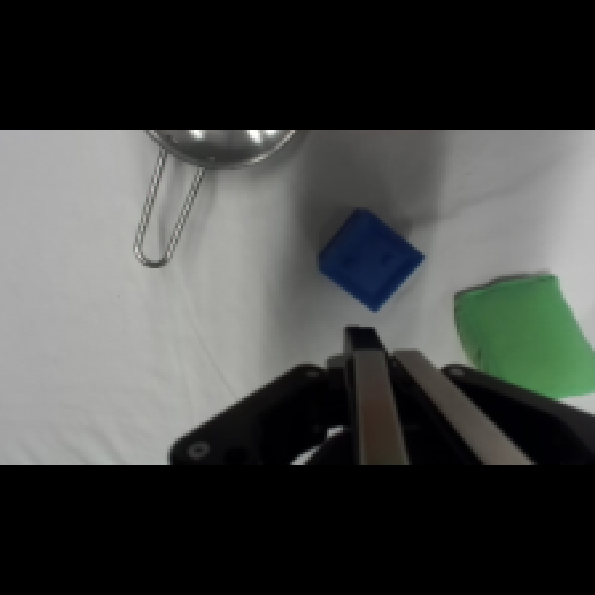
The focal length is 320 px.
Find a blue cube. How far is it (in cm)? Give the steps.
Position in the image: (370, 261)
Edge pixels: (338, 236), (400, 286)
Apparent size = √((400 − 338)² + (286 − 236)²) = 80 px
Actual size ≈ 5.8 cm
Distance = focal length × actual size ÷ apparent size = 320 × 5.8 ÷ 80 = 23.2 cm
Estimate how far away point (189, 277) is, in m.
0.292
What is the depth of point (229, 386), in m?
0.323
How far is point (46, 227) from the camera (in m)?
0.283
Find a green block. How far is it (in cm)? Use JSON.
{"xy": [524, 333], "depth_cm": 26.0}
